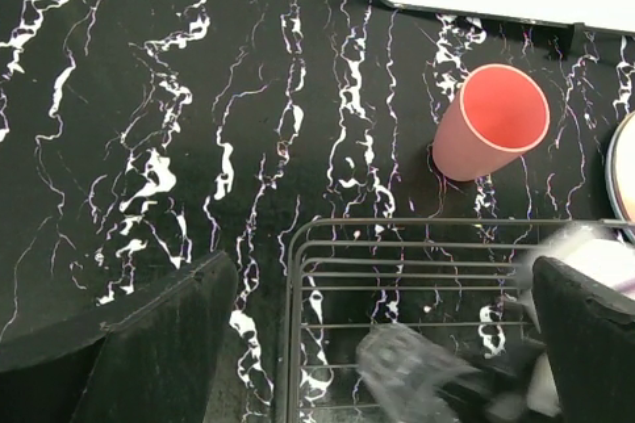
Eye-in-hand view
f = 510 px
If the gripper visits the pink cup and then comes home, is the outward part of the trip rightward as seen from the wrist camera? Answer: Yes.
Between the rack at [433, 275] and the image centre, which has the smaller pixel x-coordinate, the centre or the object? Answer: The centre.
